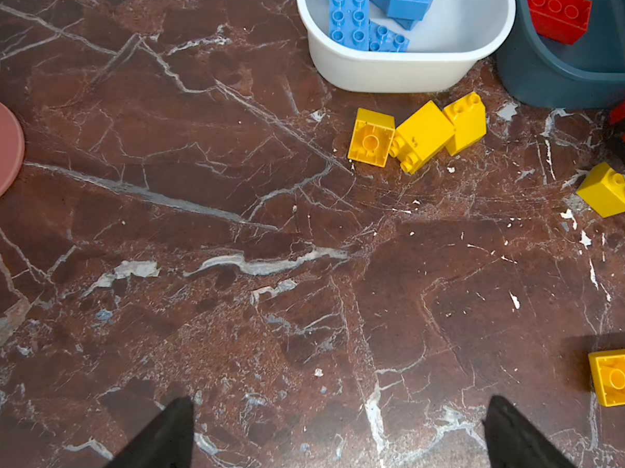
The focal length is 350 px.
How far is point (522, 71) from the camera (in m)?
0.279
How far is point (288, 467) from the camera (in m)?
0.246
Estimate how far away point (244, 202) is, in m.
0.281
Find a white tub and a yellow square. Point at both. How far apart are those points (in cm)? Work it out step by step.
White tub: pixel (463, 29), depth ≈ 31.5 cm
Yellow square: pixel (373, 133), depth ≈ 27.7 cm
Gap in the image plane ≈ 12.9 cm
Depth gap = 31.5 - 27.7 = 3.8 cm
Distance = √(gap in the image plane² + depth gap²) = √(12.9² + 3.8²) = 13.4 cm
